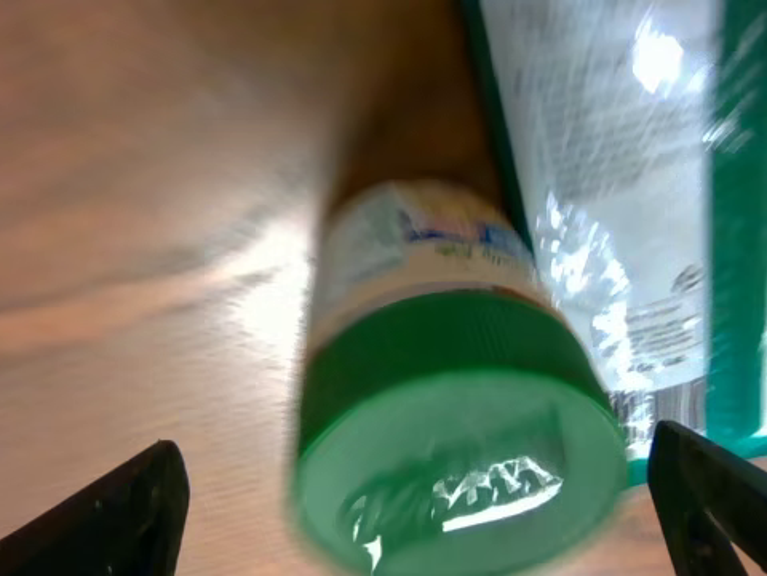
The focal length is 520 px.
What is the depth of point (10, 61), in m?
0.137
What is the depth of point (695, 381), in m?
0.195
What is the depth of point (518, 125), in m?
0.148
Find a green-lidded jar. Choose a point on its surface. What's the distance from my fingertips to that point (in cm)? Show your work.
Where the fingertips would meet: pixel (403, 476), depth ≈ 9.5 cm
Green-lidded jar: pixel (460, 469), depth ≈ 10.1 cm
Ahead = object depth - fingertip depth = 10.1 - 9.5 = 0.6 cm
Right of the fingertips ≈ 1.1 cm
Down from the fingertips ≈ 0.1 cm
Total distance = sqrt(ahead^2 + right^2 + down^2) = sqrt(0.6^2 + 1.1^2 + 0.1^2) = 1.3 cm
